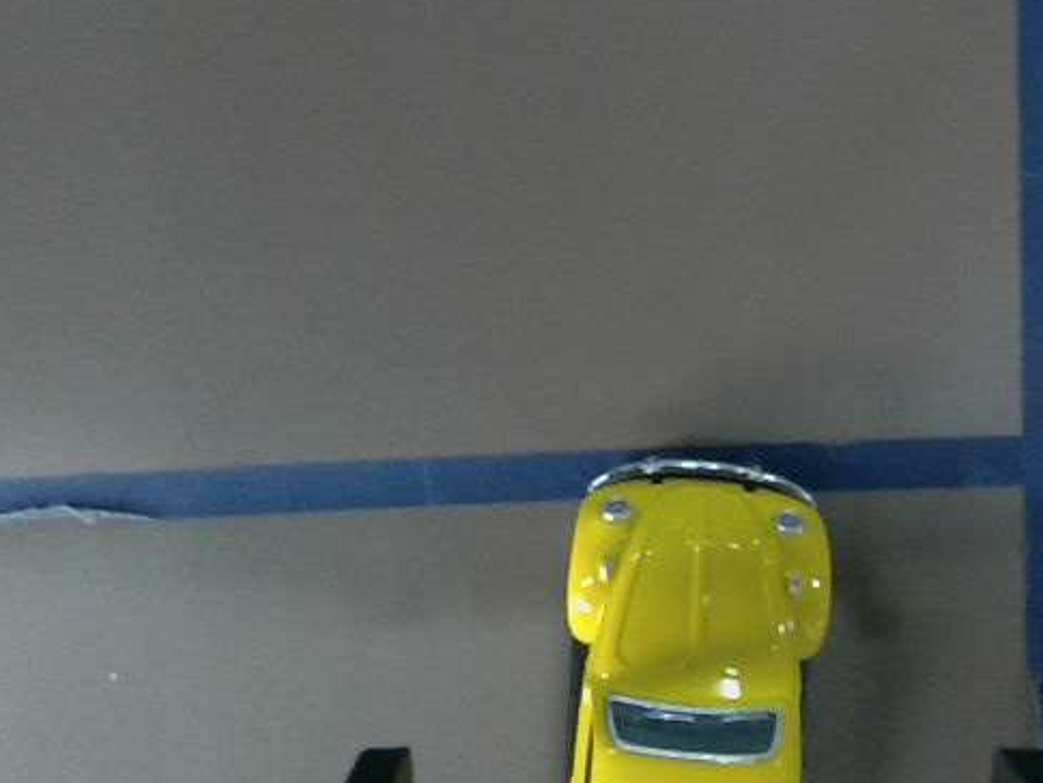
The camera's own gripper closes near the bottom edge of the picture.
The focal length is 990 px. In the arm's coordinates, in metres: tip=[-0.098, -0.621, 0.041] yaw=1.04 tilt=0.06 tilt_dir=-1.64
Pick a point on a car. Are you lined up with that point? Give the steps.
Car: pixel (702, 566)
Where the gripper would land: (695, 775)
Error right in the image: about 0.002 m
Error up in the image: about 0.032 m
Image right, in the arm's axes = (cos(yaw), sin(yaw)) = (cos(1.04), sin(1.04)) = (0.506, 0.862)
Image up, in the arm's axes = (-sin(yaw), cos(yaw)) = (-0.862, 0.506)
Move = error right * image right + error up * image up = 0.002 * (0.506, 0.862) + 0.032 * (-0.862, 0.506) = (-0.027, 0.018) m
Goal = tip + move = (-0.098, -0.621) + (-0.027, 0.018) = (-0.125, -0.603) m
Distance to move = sqrt((-0.027)^2 + 0.018^2) = 0.032 m
Lined up (within 0.02 m)? 0.032 >= 0.02, so no
